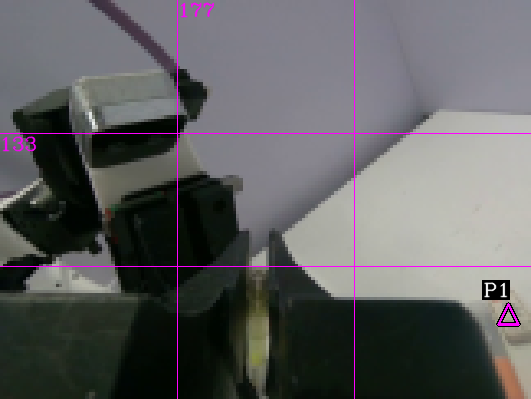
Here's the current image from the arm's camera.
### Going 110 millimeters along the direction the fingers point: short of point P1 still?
nope

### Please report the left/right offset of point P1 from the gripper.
271 millimeters right to line up with point P1.

